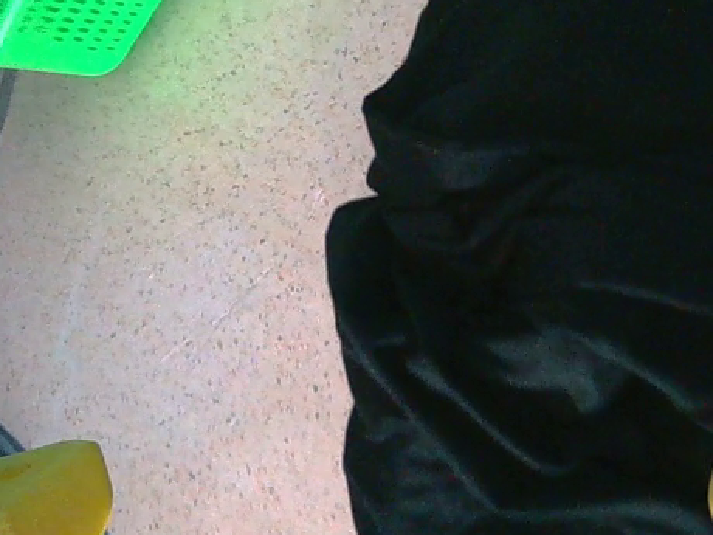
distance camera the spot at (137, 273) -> 44.8 cm
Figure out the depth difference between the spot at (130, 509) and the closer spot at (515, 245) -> 20.8 cm
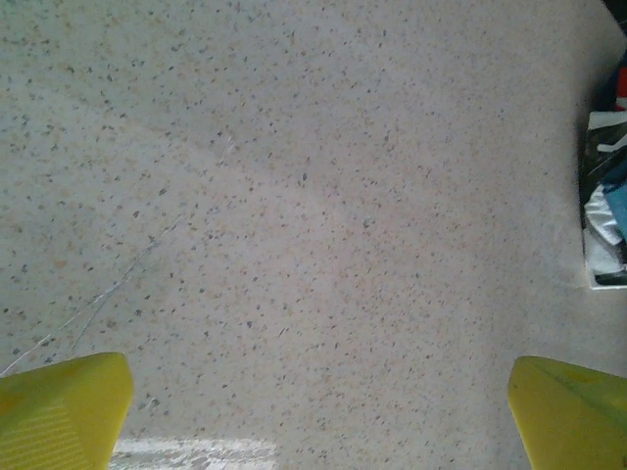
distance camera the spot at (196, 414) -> 22.4 cm
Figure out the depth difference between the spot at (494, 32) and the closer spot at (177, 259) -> 16.7 cm
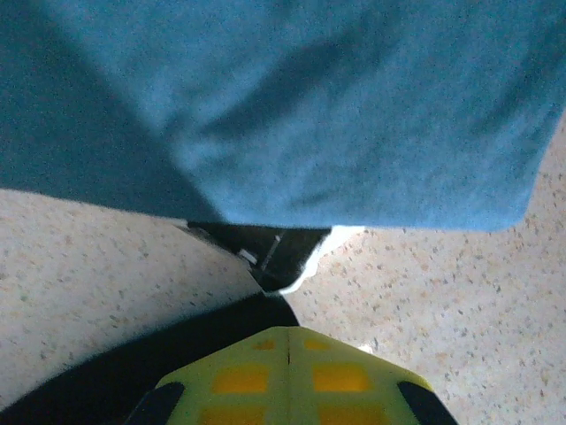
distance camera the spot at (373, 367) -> 6.9 cm
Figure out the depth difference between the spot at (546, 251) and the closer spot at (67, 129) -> 10.5 cm
